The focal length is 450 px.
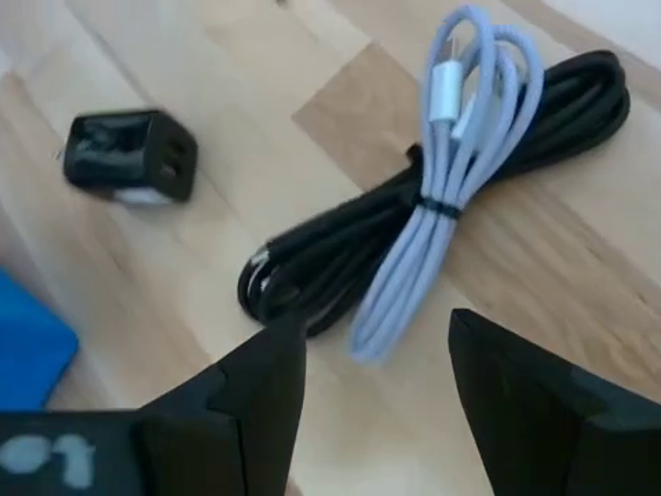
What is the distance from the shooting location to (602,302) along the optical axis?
144 mm

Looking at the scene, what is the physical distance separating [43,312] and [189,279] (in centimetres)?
6.5

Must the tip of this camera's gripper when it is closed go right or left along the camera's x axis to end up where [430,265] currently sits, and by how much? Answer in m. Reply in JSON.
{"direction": "right", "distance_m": 0.019}

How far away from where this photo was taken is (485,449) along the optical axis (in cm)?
8.7

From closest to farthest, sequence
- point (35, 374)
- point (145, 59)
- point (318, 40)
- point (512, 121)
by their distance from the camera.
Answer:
1. point (512, 121)
2. point (35, 374)
3. point (318, 40)
4. point (145, 59)

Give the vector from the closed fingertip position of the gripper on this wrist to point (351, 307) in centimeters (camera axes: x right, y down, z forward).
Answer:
(-0.5, 0.2, 5.7)

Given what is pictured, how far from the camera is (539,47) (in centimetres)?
17.0

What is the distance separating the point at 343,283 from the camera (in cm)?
15.6

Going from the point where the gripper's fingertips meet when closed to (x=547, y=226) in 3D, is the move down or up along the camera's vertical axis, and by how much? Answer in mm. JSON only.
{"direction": "up", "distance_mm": 28}

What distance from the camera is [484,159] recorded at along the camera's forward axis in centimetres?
13.4

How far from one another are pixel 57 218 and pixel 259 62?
0.403ft

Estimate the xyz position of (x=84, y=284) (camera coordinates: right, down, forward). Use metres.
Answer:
(-0.111, 0.017, 0.204)

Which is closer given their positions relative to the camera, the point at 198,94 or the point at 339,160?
the point at 339,160

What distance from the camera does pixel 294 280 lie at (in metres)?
0.156

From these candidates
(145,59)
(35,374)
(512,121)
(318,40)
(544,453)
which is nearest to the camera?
(544,453)

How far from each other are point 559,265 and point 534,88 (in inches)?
2.32

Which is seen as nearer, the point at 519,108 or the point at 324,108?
the point at 519,108

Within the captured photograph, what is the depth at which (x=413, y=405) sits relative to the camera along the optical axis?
0.153 meters

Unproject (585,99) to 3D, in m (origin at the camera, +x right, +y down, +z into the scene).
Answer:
(0.085, -0.049, 0.146)

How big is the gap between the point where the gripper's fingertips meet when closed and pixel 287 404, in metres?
0.035

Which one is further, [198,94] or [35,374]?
[198,94]

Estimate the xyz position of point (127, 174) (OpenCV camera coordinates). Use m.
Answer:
(-0.077, -0.028, 0.170)

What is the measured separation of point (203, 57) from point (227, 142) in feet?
0.163

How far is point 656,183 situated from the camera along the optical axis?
0.147 meters

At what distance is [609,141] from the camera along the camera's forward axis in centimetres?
15.5

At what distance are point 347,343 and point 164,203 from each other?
10.5 centimetres

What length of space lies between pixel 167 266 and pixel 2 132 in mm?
137
